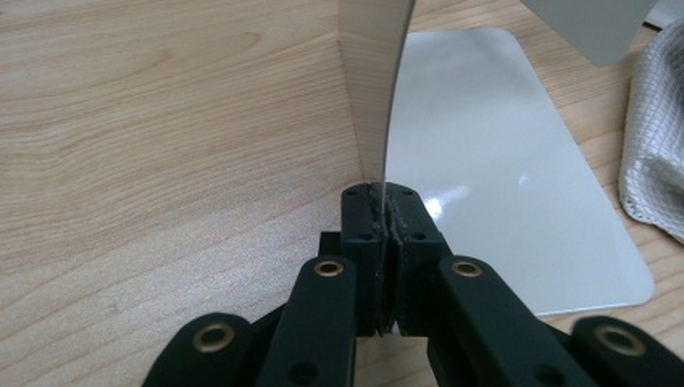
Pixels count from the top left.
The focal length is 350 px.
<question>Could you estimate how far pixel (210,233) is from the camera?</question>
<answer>11.4 centimeters</answer>
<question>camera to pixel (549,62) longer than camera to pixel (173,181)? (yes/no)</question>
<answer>yes</answer>
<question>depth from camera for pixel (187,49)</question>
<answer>16.2 centimeters</answer>
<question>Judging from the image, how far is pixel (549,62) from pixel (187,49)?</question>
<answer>17.1 centimeters</answer>
